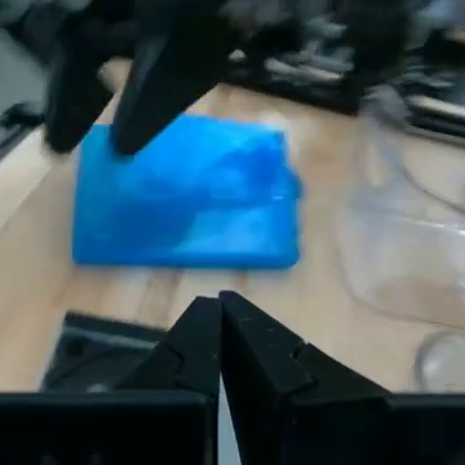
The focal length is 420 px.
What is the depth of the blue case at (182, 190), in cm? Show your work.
Real size ~ 18.9 cm
Opposite edges: (76, 188), (300, 194)
Apparent size = sqrt((300 - 76)**2 + (194 - 188)**2) = 224 px
Depth = focal length * real size / apparent size = 420 * 18.9 / 224 = 35.4 cm
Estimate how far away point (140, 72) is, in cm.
19.6
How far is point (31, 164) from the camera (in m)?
0.378
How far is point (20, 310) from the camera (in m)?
0.261
